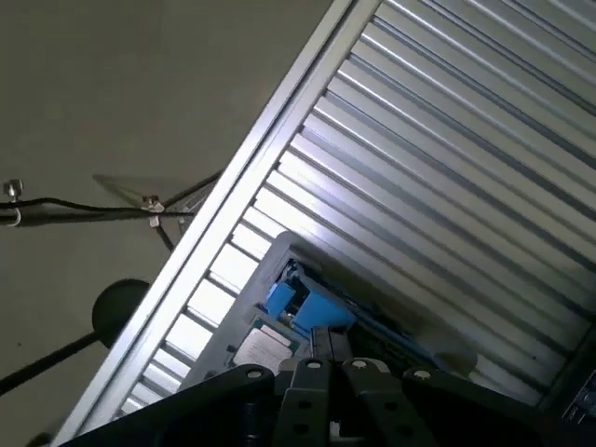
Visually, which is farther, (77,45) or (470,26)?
(77,45)

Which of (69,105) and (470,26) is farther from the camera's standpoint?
(69,105)

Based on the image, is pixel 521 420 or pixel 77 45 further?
pixel 77 45

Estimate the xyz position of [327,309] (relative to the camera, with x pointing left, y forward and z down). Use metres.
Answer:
(-0.015, 0.185, 0.040)

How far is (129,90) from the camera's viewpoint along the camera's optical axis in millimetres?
1136

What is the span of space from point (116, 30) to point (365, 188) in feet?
3.866

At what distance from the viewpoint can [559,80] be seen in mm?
337

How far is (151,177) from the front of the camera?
112.2cm

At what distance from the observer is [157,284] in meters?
0.348

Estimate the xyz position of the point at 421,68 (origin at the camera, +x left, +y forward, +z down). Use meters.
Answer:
(-0.116, 0.344, -0.151)

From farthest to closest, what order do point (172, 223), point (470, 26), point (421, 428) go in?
point (172, 223)
point (470, 26)
point (421, 428)

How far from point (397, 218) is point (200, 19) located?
1.090m

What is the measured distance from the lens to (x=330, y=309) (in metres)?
0.185

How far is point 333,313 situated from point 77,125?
1241 millimetres

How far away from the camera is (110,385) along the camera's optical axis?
0.347 metres

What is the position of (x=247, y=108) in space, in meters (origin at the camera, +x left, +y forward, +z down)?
(0.154, 1.124, -0.367)

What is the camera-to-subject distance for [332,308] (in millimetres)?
185

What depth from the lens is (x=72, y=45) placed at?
1156 mm

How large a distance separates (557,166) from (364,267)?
0.669 ft

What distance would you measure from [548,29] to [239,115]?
0.901 metres

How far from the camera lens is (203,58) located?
1130 millimetres

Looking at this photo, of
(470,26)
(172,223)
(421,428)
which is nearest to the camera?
(421,428)

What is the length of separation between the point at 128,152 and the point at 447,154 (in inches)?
40.76
